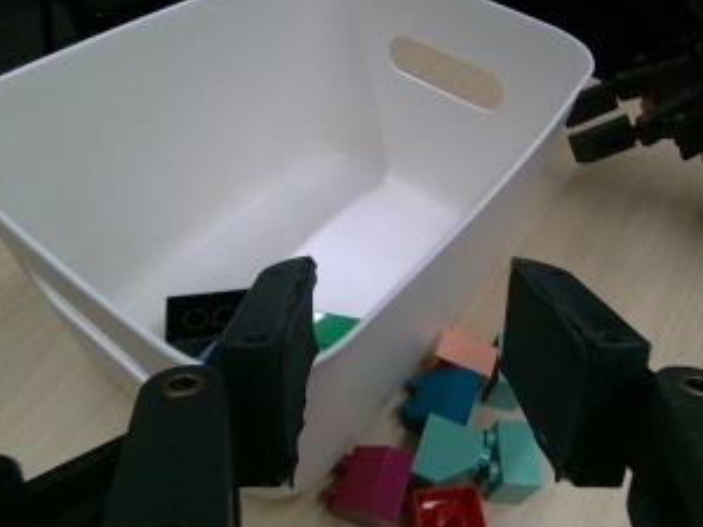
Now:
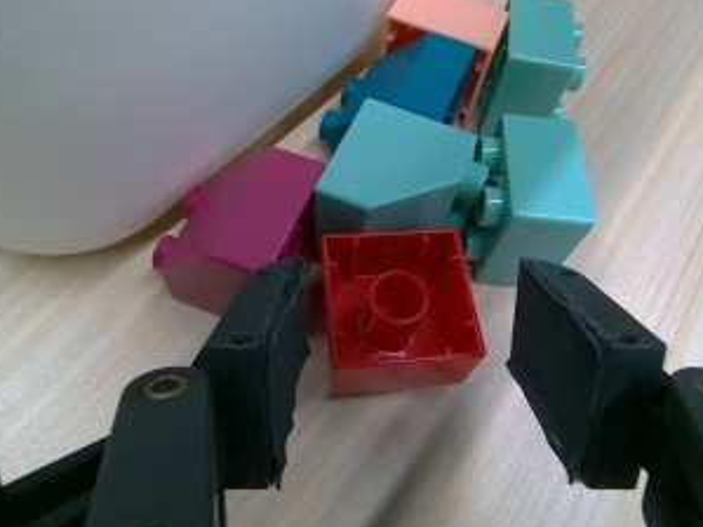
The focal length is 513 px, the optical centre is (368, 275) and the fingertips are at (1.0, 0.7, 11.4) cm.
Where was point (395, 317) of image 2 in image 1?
out of view
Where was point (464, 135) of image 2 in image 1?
[479, 434]
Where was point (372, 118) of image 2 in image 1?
[435, 428]
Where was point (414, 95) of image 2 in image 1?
[453, 409]
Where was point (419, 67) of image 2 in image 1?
[454, 389]
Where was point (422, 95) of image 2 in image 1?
[457, 409]
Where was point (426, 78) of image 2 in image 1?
[458, 396]
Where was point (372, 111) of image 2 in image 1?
[435, 422]
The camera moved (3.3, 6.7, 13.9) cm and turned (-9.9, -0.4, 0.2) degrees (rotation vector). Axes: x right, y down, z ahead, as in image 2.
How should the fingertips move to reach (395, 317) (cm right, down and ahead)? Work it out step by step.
In image 1: out of view, so can't triangulate
Estimated depth ≈ 10.4 cm
Right of the camera = (x - centre x) · depth / focal length = (395 - 368) · 10.4 / 513 = 0.5 cm
Down from the camera = (y - centre y) · depth / focal length = (317 - 275) · 10.4 / 513 = 0.9 cm
Offset = (right, down, depth) - fingertips = (0.5, 0.9, 10.4) - (1.0, 0.7, 11.4) = (-0.5, 0.2, -1.0) cm
Would closing now pinch that exact spot? yes
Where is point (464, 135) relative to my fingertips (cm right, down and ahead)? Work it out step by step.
In image 1: (479, 434)
Lens distortion: small
Without the rotation = (479, 434) rotated by (9.9, 0.4, -0.2) degrees = (479, 341)
Shift in y = 341 - 135 = 206 px
Pixels from centre = 341 - 275 = 66 px
Depth = (focal length · move down - pixels from centre · move ahead) / shift = (513 · 6.7 - 66 · 13.9) / 206 = (3437.1 - 917.4) / 206 = 2519.7 / 206 = 12.2 cm
Right of the camera = (x - centre x) · depth / focal length = (464 - 368) · 12.2 / 513 = 2.3 cm
Down from the camera = (y - centre y) · depth / focal length = (135 - 275) · 12.2 / 513 = -3.3 cm
Offset = (right, down, depth) - fingertips = (2.3, -3.3, 12.2) - (1.0, 0.7, 11.4) = (1.3, -4.0, 0.8) cm
Would closing now pinch that exact spot? no
